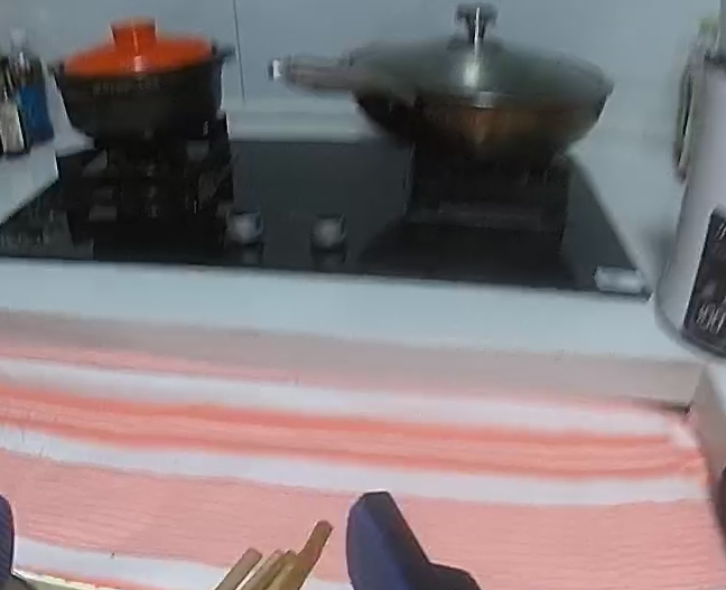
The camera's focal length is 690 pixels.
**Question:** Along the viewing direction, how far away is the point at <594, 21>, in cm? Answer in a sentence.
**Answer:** The estimated depth of the point at <594, 21> from the camera is 101.0 centimetres.

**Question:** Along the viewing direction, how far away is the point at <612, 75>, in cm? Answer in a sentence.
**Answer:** The estimated depth of the point at <612, 75> from the camera is 104.8 centimetres.

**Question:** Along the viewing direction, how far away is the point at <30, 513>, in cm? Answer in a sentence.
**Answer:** The estimated depth of the point at <30, 513> from the camera is 44.2 centimetres.

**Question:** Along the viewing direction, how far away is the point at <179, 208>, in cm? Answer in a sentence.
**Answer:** The estimated depth of the point at <179, 208> from the camera is 79.4 centimetres.

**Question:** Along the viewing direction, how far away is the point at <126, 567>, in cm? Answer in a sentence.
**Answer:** The estimated depth of the point at <126, 567> from the camera is 41.5 centimetres.

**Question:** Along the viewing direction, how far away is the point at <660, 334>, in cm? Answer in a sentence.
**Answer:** The estimated depth of the point at <660, 334> from the camera is 60.3 centimetres.

